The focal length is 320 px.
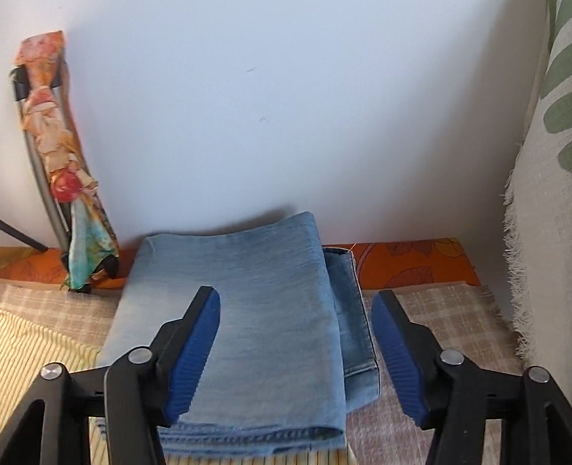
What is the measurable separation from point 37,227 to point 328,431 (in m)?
0.50

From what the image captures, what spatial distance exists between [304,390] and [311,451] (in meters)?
0.06

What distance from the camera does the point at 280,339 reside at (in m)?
0.27

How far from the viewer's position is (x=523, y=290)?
0.26 metres

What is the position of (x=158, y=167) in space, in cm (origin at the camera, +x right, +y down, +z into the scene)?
(-14.8, -7.4, 34.5)

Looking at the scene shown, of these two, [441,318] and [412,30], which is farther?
[441,318]

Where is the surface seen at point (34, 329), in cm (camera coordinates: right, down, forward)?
(-32.6, 13.2, 30.4)

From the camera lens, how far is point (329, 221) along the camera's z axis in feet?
1.30

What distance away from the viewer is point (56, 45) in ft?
0.71

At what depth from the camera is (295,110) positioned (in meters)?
0.30

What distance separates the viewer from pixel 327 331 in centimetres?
26.1

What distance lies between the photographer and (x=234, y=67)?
10.70 inches

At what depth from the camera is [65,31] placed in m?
0.23

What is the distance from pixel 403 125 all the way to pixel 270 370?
27.1 cm

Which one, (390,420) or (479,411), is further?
(390,420)

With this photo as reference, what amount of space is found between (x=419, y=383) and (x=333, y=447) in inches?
7.97

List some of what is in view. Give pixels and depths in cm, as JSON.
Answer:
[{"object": "wall", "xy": [292, 69], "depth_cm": 27.4}, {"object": "folded jeans", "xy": [240, 326], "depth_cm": 28.8}]

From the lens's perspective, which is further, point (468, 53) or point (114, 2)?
point (468, 53)
